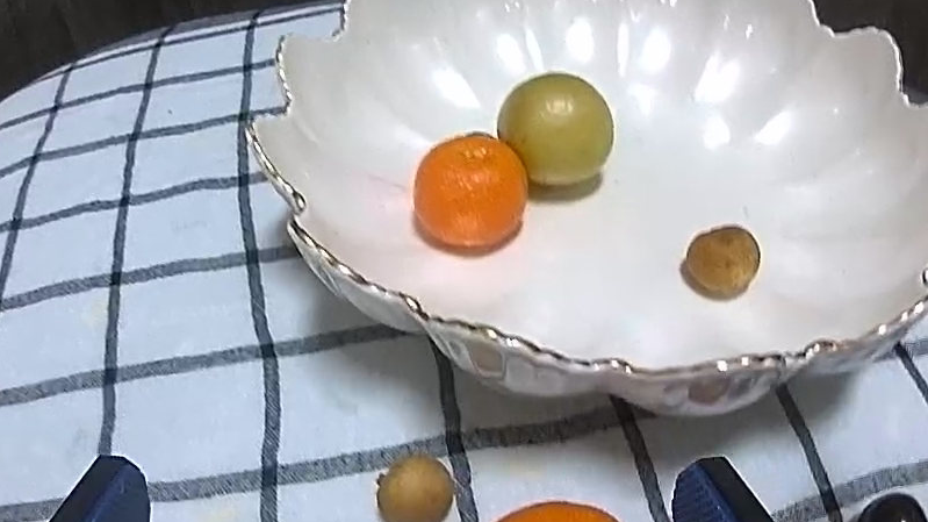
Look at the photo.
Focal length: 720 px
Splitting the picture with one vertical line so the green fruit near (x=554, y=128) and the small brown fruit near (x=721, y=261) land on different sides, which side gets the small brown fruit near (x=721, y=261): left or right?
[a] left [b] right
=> b
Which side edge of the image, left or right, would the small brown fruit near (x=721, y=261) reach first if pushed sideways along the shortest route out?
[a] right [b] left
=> a
